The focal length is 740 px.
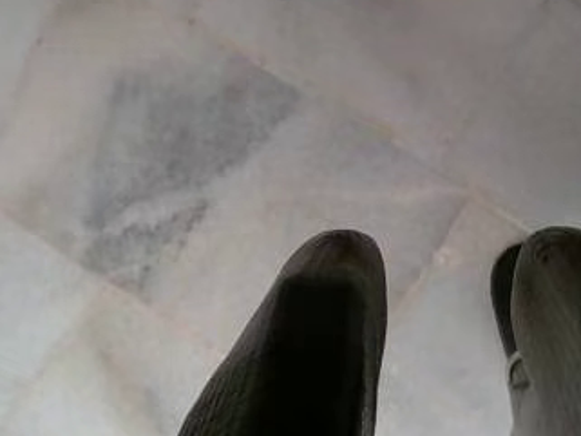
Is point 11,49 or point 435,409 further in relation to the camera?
point 11,49

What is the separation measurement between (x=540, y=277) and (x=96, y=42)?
28.02 inches

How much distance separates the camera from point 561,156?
0.625 metres

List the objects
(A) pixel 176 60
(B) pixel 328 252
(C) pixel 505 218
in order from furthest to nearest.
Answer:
(A) pixel 176 60 → (C) pixel 505 218 → (B) pixel 328 252

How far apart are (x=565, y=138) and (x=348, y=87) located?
202 millimetres

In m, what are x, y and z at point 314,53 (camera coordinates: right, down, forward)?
(0.023, -0.153, 0.683)

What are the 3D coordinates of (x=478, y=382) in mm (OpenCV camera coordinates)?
(169, 148, 642)

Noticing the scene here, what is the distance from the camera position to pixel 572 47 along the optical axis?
62.2cm

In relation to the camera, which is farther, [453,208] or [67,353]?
[67,353]

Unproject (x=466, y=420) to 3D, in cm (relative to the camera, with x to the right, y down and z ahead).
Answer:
(15.7, 18.2, 64.5)

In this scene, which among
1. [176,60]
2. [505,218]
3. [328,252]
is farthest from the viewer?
[176,60]

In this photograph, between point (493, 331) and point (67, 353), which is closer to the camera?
point (493, 331)

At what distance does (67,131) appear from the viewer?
74.6 cm

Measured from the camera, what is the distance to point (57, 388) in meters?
0.750

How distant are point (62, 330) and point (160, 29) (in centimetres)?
30.4

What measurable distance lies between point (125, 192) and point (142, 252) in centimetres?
5.9

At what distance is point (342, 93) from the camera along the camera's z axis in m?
0.676

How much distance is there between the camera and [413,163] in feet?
2.163

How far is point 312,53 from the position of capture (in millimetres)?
684

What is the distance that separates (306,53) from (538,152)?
23.2 cm

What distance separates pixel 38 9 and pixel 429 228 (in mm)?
439

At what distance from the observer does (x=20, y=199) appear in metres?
0.759

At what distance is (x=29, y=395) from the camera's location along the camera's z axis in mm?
758
